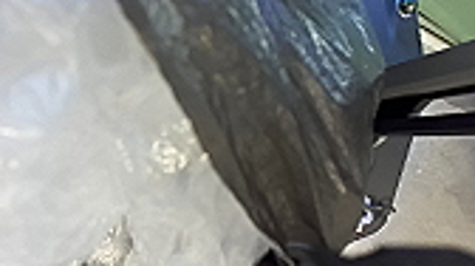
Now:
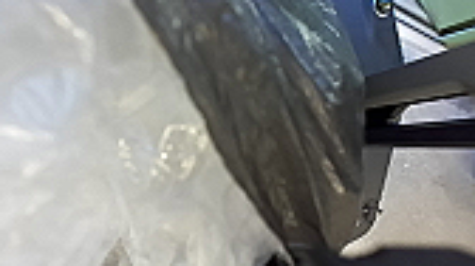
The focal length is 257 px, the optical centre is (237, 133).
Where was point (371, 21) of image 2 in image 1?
[394, 19]
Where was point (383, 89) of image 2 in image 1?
[409, 73]
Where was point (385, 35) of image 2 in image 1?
[407, 36]
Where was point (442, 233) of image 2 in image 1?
[452, 243]
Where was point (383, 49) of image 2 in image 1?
[404, 49]
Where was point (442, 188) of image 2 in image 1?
[455, 197]
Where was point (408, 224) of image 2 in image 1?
[417, 231]
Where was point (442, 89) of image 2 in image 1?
[470, 70]
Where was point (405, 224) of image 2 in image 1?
[414, 231]
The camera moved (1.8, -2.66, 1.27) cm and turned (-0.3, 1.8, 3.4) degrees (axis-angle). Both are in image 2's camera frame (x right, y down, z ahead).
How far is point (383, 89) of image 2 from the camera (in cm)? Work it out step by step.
Same point in image 1: (409, 73)
Lens distortion: small
With the camera's turn undone = (409, 73) rotated by (0.3, -1.8, -3.4) degrees = (394, 63)
Shift in y = 63 − 89 = -26 px
Pixels from centre = 63 − 133 = -70 px
Depth = (focal length × move down − pixels from centre × move ahead) ÷ shift = (257 × (-2.66) − (-70) × 1.27) ÷ (-26) = (-683.62 − (-88.9)) ÷ (-26) = -594.72 ÷ (-26) = 22.9 cm
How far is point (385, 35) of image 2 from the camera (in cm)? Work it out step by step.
Same point in image 1: (407, 36)
Lens distortion: small
With the camera's turn undone = (407, 36) rotated by (0.3, -1.8, -3.4) degrees = (390, 27)
Shift in y = 27 − 35 = -8 px, too small to triangulate
Estimated depth ≈ 59.0 cm
